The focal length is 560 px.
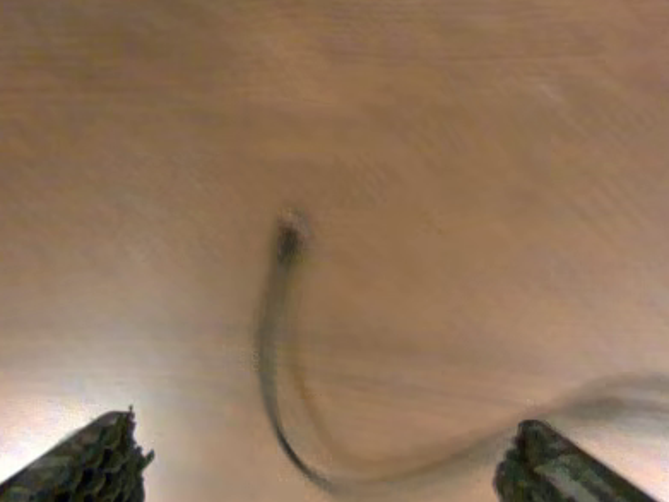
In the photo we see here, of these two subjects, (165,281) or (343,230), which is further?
(165,281)

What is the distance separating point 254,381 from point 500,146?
176 mm

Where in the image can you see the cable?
[271,370]

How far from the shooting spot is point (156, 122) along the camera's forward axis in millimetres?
306

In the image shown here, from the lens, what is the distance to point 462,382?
27.4 cm

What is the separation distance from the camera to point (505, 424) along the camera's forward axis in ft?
0.885

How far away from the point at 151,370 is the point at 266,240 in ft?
0.347

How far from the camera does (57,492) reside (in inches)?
2.74

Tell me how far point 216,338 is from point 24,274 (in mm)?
135

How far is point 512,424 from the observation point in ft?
0.883

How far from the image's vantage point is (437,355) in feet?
0.905

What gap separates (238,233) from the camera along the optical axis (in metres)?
0.299

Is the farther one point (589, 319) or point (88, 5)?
point (88, 5)

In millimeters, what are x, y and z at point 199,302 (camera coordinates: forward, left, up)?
(309, 75, -29)

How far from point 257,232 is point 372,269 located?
0.065 m

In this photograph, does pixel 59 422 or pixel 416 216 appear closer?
pixel 416 216

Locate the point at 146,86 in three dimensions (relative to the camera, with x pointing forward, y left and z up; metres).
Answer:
(0.306, 0.105, 0.092)

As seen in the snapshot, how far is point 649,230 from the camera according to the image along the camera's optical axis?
24.6 centimetres
